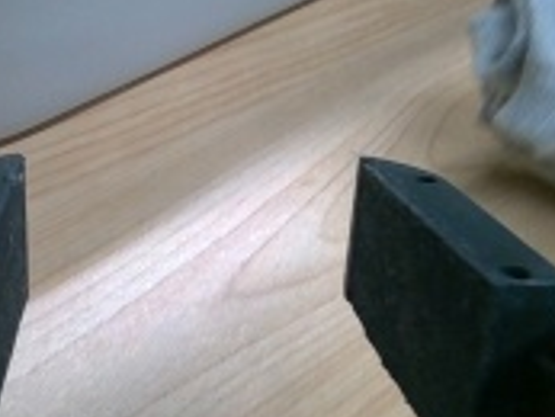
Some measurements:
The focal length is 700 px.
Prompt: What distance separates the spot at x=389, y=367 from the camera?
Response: about 0.098 m

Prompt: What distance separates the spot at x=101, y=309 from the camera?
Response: about 0.148 m

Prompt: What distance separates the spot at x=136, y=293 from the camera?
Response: about 0.153 m

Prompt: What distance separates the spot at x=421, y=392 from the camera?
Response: about 0.089 m

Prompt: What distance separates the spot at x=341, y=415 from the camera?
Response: about 0.148 m

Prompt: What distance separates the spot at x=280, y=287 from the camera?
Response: about 0.164 m

